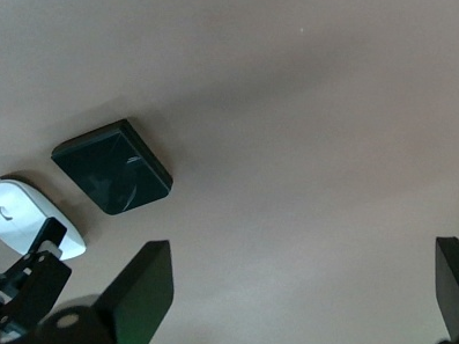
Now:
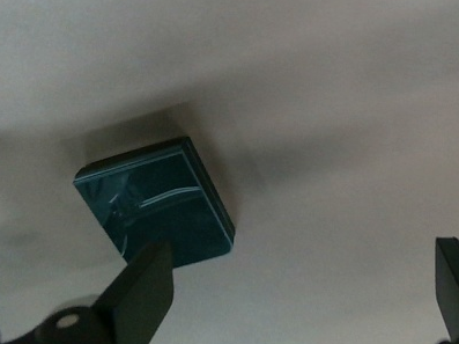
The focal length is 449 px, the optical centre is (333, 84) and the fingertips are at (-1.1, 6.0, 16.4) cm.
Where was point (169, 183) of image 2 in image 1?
[122, 155]
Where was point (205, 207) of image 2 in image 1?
[147, 170]
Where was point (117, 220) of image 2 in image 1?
[92, 181]
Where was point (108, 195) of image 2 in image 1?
[83, 165]
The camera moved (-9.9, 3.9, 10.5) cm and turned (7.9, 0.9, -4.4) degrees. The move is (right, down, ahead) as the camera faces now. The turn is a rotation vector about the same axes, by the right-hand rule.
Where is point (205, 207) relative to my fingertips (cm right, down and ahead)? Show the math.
Match in image 1: (147, 170)
Lens distortion: small
Corrected for the turn = (147, 170) rotated by (-7.9, -0.9, 4.4) degrees = (123, 221)
Disparity in x = 123 - 205 = -82 px
Pixels from centre = 123 - 333 = -210 px
Depth = (focal length * move right - pixels from centre * move ahead) / disparity = (449 * (-9.9) - (-210) * 10.5) / (-82) = (-4445.1 - (-2205)) / (-82) = -2240.1 / (-82) = 27.3 cm
Right of the camera = (x - centre x) * depth / focal length = (205 - 333) * 27.3 / 449 = -7.8 cm
Down from the camera = (y - centre y) * depth / focal length = (207 - 84) * 27.3 / 449 = 7.5 cm
Offset = (right, down, depth) - fingertips = (-7.8, 7.5, 27.3) - (-1.1, 6.0, 16.4) = (-6.7, 1.5, 10.9) cm
Would the fingertips close on that exact spot? no
